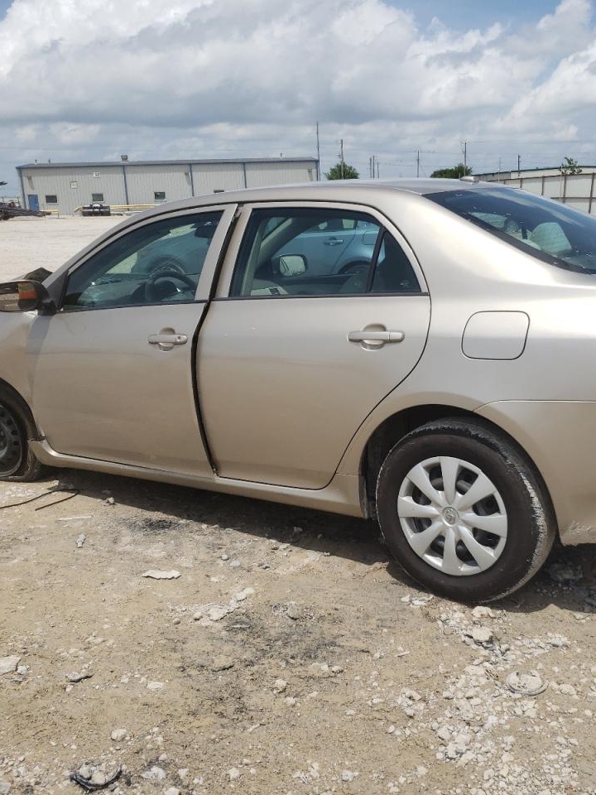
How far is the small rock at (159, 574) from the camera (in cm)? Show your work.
Edge pixels: (142, 575), (181, 574)
True size ≈ 17.6 cm
Size in the image = √((181 - 142)² + (575 - 574)²) = 39 px
Focal length ≈ 860 px
Depth = focal length · true size / size in the image = 860 · 17.6 / 39 = 388.1 cm
